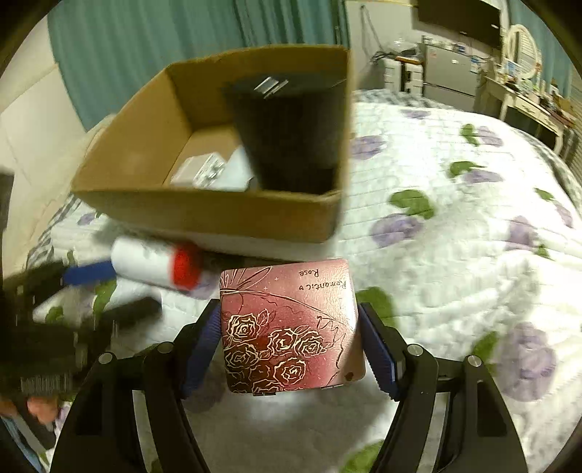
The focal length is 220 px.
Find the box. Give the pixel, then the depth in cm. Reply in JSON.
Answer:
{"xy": [204, 215], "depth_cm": 10.6}

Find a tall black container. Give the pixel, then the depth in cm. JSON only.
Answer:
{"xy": [291, 131], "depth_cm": 6.5}

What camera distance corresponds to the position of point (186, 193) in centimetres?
9.1

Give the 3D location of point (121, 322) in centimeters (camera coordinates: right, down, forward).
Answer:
(-9.0, 4.1, 8.9)

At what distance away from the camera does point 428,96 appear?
98.6 centimetres

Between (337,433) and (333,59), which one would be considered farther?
(333,59)

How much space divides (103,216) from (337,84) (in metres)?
0.320

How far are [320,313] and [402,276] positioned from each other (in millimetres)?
60

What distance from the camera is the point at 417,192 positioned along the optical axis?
0.169m

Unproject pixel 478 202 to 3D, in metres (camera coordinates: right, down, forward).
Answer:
(0.137, -0.030, 0.118)

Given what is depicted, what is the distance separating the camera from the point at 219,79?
188mm

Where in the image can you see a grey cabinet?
[451,73]

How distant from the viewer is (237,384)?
0.271 ft

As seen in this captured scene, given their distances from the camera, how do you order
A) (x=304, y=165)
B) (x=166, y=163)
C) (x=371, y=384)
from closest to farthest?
(x=304, y=165), (x=371, y=384), (x=166, y=163)

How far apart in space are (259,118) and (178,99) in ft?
0.808

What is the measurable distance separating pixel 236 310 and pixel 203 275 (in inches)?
2.94

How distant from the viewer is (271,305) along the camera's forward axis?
0.096 m

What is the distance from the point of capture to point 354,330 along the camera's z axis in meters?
0.091

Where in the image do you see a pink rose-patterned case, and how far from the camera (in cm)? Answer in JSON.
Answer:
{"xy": [287, 328], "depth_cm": 9.2}

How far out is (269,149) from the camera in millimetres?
73

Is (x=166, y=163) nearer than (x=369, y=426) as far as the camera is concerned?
No
